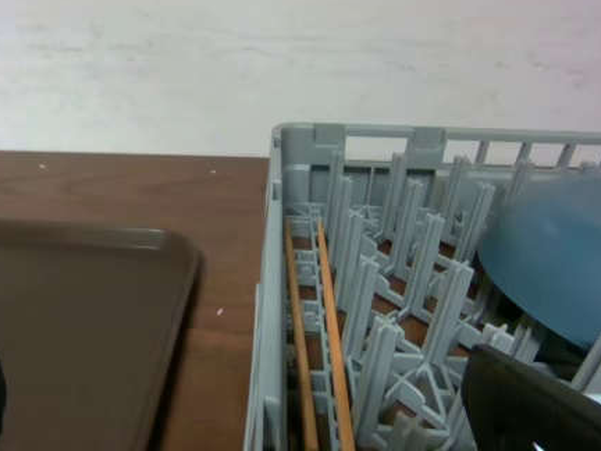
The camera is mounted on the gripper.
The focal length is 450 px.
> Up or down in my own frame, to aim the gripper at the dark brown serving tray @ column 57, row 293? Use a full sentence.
For pointing at the dark brown serving tray @ column 57, row 293, the required vertical shift in the tool frame is down.
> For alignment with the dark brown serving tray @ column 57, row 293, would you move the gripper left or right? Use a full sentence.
For alignment with the dark brown serving tray @ column 57, row 293, the direction of travel is left.
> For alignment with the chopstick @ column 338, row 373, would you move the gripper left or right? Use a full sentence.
For alignment with the chopstick @ column 338, row 373, the direction of travel is right.
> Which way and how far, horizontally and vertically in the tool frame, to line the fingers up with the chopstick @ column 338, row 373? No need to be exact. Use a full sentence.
To line the gripper up with the chopstick @ column 338, row 373 in its own frame, it should move 6 centimeters right and 13 centimeters down.
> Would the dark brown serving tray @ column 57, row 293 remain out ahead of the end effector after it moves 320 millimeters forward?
nope
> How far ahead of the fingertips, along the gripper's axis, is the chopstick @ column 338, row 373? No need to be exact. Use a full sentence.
To be level with the chopstick @ column 338, row 373, the gripper must still advance 14 centimeters.
